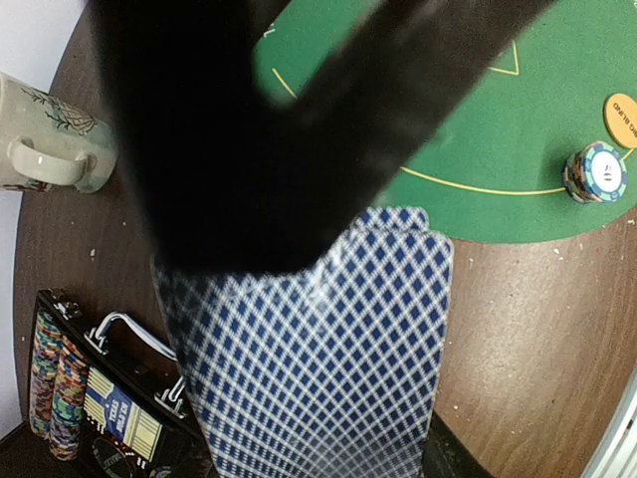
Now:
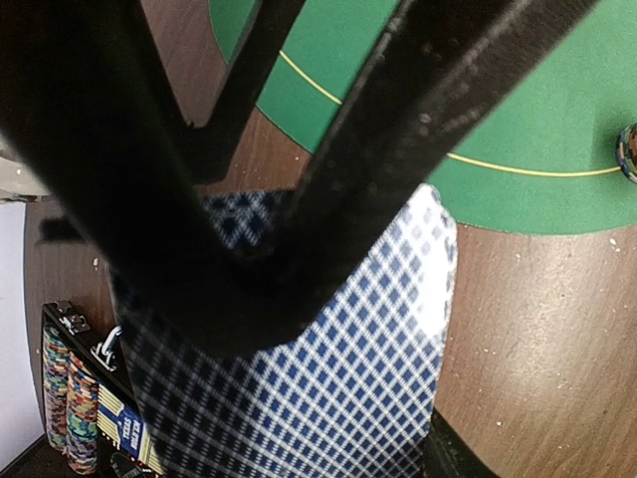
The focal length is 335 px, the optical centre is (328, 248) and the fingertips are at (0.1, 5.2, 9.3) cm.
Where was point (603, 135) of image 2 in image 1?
[551, 161]
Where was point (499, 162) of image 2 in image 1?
[456, 181]
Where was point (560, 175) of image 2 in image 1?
[510, 194]
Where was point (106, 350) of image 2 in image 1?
[99, 334]
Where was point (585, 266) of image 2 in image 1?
[531, 271]
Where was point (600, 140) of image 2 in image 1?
[548, 165]
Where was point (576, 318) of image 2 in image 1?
[523, 315]
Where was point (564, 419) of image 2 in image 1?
[516, 406]
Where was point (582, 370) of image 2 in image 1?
[530, 362]
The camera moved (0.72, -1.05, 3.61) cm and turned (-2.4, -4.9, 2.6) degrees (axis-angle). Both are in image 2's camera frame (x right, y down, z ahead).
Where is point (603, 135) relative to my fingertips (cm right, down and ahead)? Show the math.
Match in image 1: (551, 161)
Lens distortion: too large to triangulate
Estimated depth ~ 15.6 cm
Right of the camera ~ 17.7 cm
Down from the camera ~ -7.2 cm
Offset = (right, down, depth) - fingertips = (17.7, -7.2, 15.6) - (0.1, 5.2, 9.3) = (17.6, -12.4, 6.3) cm
Between the fingers? no
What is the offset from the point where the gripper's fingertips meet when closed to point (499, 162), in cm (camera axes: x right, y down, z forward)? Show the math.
Match in image 1: (456, 181)
Lens distortion: too large to triangulate
Estimated depth ~ 17.7 cm
Right of the camera ~ 10.2 cm
Down from the camera ~ -5.1 cm
Offset = (right, down, depth) - fingertips = (10.2, -5.1, 17.7) - (0.1, 5.2, 9.3) = (10.1, -10.3, 8.4) cm
Between the fingers? no
